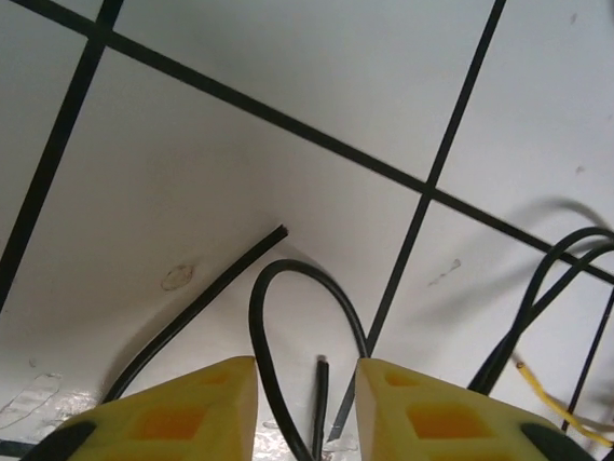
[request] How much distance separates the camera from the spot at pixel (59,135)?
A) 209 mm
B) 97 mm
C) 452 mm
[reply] B) 97 mm
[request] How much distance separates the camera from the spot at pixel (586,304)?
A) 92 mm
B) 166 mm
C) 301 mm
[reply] B) 166 mm
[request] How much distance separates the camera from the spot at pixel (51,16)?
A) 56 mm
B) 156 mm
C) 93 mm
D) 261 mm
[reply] C) 93 mm
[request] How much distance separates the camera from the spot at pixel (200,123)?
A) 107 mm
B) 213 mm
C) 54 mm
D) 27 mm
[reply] A) 107 mm
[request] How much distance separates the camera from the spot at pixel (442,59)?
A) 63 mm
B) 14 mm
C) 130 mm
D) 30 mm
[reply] C) 130 mm
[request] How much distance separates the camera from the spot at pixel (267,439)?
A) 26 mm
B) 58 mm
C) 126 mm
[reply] C) 126 mm
